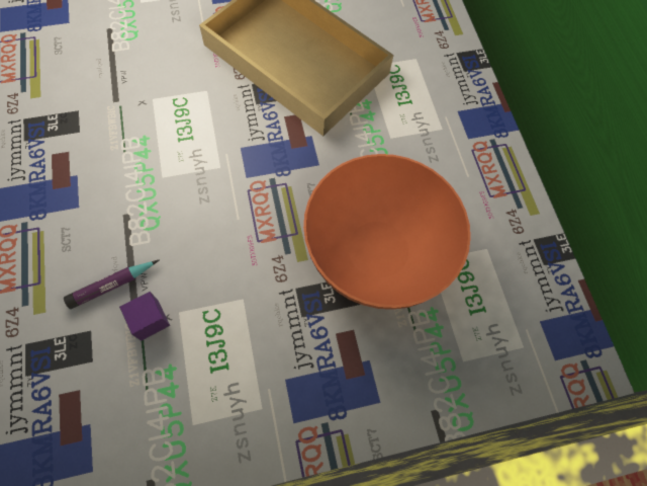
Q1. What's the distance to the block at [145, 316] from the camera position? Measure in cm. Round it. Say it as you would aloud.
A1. Fifty-eight centimetres

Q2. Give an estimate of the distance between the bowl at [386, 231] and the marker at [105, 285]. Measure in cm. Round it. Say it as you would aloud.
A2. Thirty-six centimetres

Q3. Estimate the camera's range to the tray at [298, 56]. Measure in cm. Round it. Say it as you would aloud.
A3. Seventy-eight centimetres

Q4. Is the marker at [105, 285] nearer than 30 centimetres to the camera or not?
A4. No

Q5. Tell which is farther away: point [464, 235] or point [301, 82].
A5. Point [301, 82]

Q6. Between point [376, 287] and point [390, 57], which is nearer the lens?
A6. Point [376, 287]

